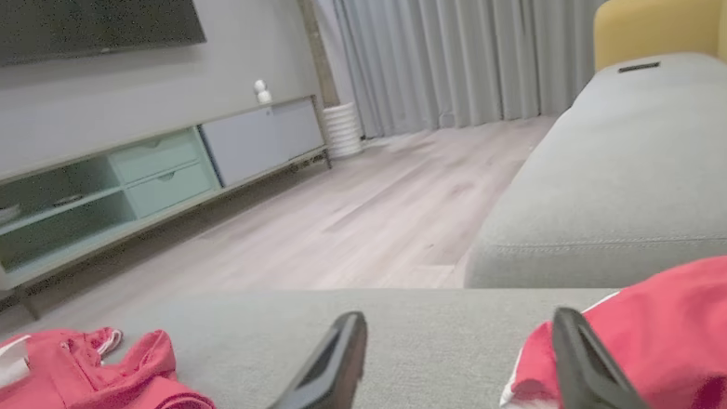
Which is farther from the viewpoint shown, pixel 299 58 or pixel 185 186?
pixel 299 58

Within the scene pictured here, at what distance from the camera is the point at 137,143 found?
88.77 inches

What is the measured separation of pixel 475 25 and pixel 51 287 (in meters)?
3.159

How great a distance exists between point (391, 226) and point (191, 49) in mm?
1829

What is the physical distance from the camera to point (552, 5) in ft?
11.004

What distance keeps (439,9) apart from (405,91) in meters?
0.680

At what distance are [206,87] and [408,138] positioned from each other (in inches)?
62.03

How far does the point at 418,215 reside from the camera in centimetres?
189.4

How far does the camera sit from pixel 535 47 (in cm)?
349.9

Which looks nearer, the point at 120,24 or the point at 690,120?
the point at 690,120

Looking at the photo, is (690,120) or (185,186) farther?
(185,186)

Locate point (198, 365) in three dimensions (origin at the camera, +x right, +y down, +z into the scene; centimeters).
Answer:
(-13.4, 13.1, 38.4)

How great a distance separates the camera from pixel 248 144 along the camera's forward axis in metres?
2.758

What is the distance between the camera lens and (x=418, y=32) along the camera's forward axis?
153.85 inches

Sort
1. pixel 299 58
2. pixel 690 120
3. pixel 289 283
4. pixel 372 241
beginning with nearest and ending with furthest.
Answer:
pixel 690 120 < pixel 289 283 < pixel 372 241 < pixel 299 58

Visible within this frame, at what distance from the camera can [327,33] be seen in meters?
4.080

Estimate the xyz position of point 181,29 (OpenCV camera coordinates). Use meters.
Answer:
(-0.944, -0.913, 2.842)

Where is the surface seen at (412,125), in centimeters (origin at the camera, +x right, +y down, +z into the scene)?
(43.7, -68.7, 417.9)

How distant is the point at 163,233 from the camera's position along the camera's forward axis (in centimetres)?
268.4

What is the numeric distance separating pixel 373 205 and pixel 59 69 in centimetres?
149.1

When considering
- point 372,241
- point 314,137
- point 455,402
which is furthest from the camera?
point 314,137

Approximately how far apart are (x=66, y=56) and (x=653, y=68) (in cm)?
245.5

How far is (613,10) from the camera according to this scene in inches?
96.66
